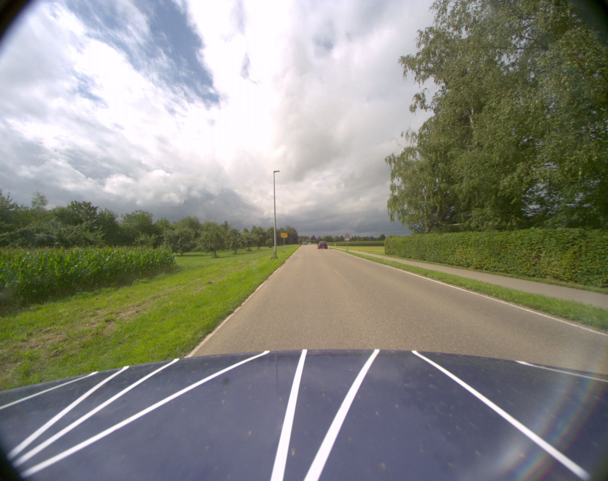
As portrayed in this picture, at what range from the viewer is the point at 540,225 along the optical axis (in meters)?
11.3

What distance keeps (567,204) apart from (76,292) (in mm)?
21036

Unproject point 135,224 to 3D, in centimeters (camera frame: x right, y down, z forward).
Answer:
(-4199, -445, 5298)

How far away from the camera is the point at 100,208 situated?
46269 millimetres

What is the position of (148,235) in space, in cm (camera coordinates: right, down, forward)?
(-3409, -156, 4635)

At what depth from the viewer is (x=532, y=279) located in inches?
389

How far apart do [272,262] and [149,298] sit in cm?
980

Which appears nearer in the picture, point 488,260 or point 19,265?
point 19,265

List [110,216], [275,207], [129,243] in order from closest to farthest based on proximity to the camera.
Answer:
[275,207] < [110,216] < [129,243]

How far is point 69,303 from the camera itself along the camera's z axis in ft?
22.7

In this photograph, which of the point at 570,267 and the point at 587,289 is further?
the point at 570,267

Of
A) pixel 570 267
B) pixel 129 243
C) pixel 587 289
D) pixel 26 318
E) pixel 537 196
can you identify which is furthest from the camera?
pixel 129 243

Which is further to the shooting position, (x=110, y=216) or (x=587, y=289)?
(x=110, y=216)

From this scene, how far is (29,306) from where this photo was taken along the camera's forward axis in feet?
23.3

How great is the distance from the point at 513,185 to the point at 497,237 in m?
2.91

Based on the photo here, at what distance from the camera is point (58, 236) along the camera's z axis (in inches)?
736

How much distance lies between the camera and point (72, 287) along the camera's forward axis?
837 centimetres

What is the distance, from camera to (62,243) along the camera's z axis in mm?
19449

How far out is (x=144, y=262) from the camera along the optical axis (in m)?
12.3

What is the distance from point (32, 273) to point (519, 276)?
65.8 feet

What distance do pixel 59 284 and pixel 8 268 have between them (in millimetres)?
1504

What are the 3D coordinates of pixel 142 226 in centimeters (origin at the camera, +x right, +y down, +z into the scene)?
(-3982, -395, 5211)

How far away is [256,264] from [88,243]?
1915cm
